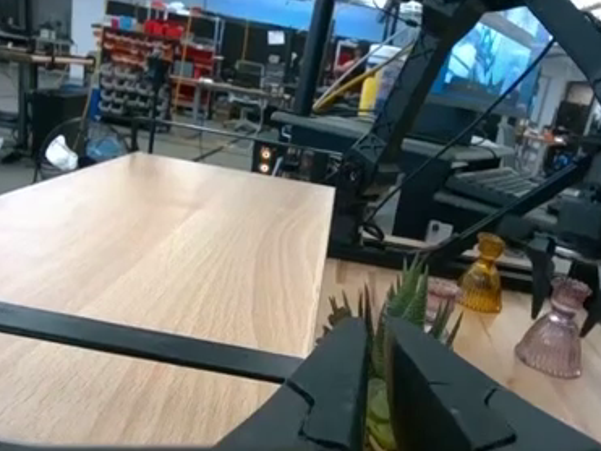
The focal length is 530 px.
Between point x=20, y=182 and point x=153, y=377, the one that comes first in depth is point x=153, y=377.
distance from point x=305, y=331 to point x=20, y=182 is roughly 2.89 meters
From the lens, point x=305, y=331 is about 0.21 meters away.
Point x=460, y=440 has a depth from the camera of 0.06 meters.
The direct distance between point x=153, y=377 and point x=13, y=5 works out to 3.84 meters.
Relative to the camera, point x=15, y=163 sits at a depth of 2.98 meters.
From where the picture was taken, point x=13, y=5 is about 3.33 meters away.
